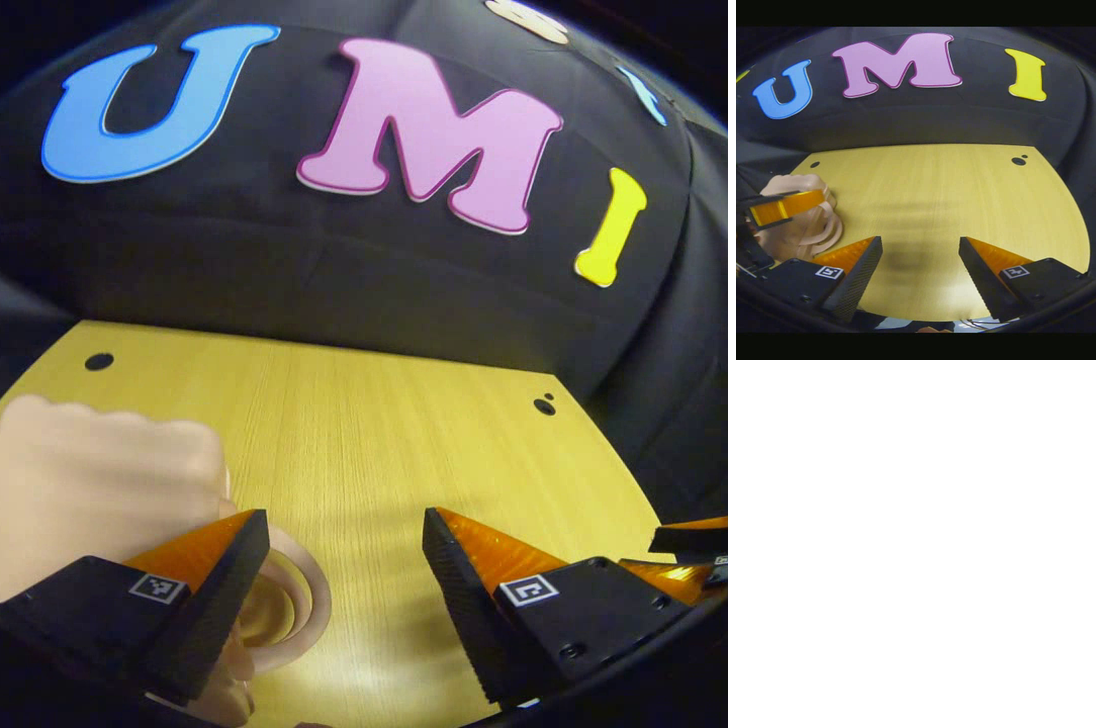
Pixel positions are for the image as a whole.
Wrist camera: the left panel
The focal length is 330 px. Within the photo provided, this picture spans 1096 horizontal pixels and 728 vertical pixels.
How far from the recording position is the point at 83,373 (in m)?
0.396

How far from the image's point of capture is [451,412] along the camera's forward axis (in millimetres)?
543

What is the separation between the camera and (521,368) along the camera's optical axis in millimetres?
707

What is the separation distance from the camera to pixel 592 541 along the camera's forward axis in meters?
0.325

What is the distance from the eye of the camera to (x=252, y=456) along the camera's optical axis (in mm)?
370

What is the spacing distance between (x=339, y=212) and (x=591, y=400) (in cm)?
95.5

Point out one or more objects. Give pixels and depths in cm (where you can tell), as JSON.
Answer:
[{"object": "small pale pink suitcase", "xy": [91, 495]}, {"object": "bare yellow wooden table", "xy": [390, 425], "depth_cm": 48.2}]

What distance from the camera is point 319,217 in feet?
1.361

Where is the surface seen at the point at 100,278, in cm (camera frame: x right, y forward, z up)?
(-46.8, 42.3, 17.8)

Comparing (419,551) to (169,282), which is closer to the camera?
(419,551)

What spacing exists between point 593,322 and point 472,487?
53.7cm

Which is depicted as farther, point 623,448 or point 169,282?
point 623,448

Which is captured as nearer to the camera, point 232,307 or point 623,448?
point 232,307

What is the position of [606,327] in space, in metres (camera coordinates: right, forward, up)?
(0.599, 0.636, 0.107)

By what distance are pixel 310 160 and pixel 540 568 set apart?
487 millimetres

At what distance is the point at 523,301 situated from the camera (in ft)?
1.840

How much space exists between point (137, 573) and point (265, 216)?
46.7 centimetres

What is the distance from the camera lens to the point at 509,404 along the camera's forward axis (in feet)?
1.987
